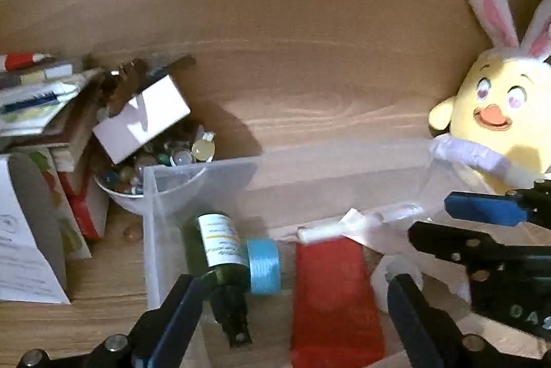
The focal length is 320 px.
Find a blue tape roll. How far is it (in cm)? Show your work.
Pixel: (263, 254)
Edges: (261, 239), (266, 294)
Span in pixels = √((266 - 261)² + (294 - 239)²) = 55 px
Real span ≈ 3.6 cm
Depth = focal length · real span / span in pixels = 320 · 3.6 / 55 = 20.9 cm
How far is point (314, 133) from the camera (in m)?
0.358
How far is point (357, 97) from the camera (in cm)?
34.4
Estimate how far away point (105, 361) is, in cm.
6.4
